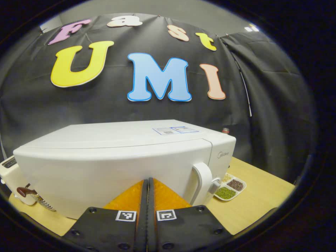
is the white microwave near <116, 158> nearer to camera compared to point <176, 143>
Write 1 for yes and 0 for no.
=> 1
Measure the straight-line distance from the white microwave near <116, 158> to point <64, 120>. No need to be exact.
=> about 46 cm
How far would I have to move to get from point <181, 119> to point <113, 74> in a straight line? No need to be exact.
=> about 43 cm
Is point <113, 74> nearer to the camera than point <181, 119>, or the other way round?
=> point <113, 74>
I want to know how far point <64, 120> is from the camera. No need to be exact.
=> about 35 cm
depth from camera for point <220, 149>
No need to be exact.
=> about 19 cm
